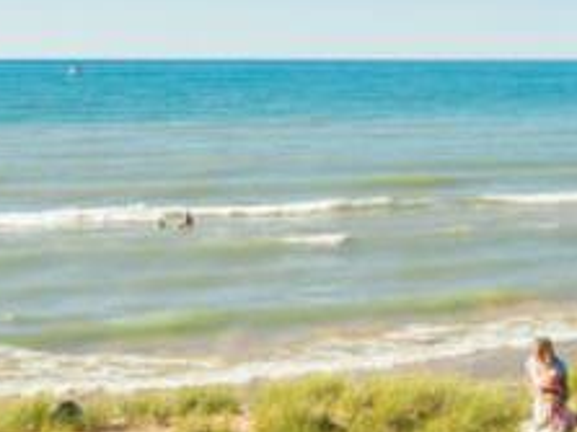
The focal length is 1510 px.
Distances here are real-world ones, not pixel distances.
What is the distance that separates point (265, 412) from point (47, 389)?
4963 millimetres

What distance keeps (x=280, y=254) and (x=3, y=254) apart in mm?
6106

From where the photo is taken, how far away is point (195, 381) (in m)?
21.9

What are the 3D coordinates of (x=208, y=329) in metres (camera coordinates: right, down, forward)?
(-1.26, 1.90, 25.72)

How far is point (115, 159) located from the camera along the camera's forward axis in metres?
61.6

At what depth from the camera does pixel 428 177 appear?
5136 centimetres

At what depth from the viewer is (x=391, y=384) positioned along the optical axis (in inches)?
738

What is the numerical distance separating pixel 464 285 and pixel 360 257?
4.44 meters

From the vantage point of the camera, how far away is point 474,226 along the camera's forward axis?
38.1 metres

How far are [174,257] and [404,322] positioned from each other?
8995mm

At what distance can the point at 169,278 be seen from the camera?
102 ft

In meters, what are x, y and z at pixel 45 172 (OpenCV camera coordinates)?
(-8.32, -1.53, 55.82)

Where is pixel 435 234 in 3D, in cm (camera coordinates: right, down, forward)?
(363, 44, 3675)

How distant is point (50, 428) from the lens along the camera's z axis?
1822 cm

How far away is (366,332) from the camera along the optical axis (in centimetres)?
2515

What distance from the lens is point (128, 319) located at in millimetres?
26876
